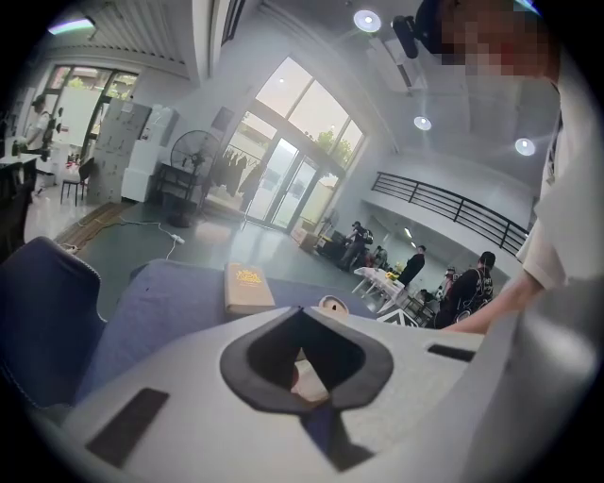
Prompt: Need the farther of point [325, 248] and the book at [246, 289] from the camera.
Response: I think point [325, 248].

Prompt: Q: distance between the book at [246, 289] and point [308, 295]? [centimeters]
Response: Straight line: 32.3 cm.

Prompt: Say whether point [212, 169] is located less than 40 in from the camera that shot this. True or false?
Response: False.

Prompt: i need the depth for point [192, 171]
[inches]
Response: Roughly 83.8 in.

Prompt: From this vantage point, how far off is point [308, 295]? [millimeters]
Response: Around 667 mm.

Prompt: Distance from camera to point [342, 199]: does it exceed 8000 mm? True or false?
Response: False.

